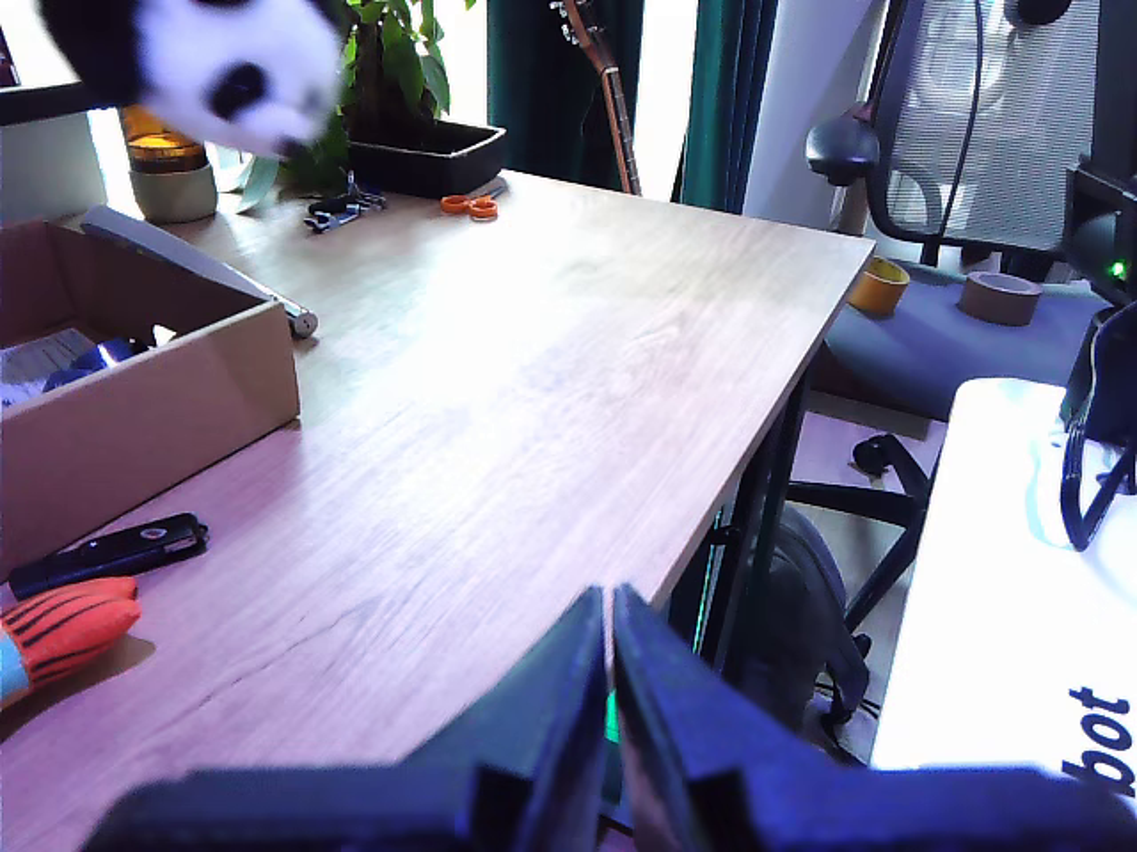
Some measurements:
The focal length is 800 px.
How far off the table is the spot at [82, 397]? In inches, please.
It's 2.5 in up.
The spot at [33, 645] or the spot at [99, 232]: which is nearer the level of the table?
It's the spot at [33, 645].
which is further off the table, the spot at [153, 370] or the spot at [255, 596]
It's the spot at [153, 370].
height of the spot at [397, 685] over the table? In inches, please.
It's 0.0 in up.
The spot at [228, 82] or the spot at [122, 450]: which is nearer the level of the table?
It's the spot at [122, 450].
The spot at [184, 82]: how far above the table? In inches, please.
Its height is 7.0 in.
